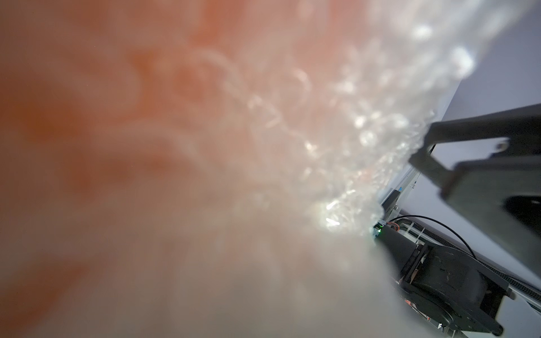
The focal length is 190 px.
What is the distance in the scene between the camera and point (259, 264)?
0.076 metres

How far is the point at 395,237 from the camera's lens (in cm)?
31.3

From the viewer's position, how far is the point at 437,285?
0.250 m

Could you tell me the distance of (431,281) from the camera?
0.255m

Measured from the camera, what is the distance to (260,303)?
6.9cm

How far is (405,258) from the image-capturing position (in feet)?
0.968

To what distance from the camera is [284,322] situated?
0.061m
